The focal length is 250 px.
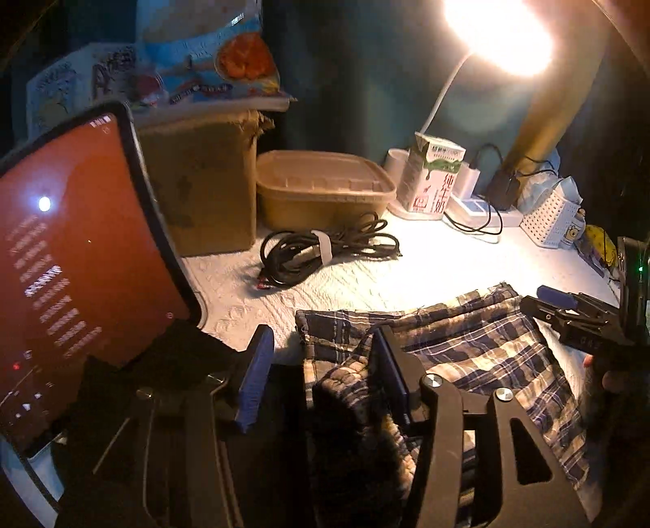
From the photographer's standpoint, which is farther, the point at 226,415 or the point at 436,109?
the point at 436,109

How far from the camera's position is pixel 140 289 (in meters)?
0.13

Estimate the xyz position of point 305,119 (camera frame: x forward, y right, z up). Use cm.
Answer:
(29.6, -2.2, 20.0)

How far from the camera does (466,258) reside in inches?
11.31

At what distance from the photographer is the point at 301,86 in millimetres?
256

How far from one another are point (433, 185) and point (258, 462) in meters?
0.35

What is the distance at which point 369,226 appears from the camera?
0.27 meters

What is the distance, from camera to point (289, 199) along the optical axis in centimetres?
23.7

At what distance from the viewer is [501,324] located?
0.17 meters

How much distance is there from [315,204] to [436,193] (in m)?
0.18

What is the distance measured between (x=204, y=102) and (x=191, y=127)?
6.3cm

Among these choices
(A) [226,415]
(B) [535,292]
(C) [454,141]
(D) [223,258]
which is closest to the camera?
(A) [226,415]

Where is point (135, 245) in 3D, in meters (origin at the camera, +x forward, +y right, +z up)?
(0.122, -0.114, 0.014)

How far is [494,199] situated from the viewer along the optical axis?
13.97 inches

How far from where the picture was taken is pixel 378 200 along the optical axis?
253 millimetres

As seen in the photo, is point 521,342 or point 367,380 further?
point 521,342

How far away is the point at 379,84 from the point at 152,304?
0.33m
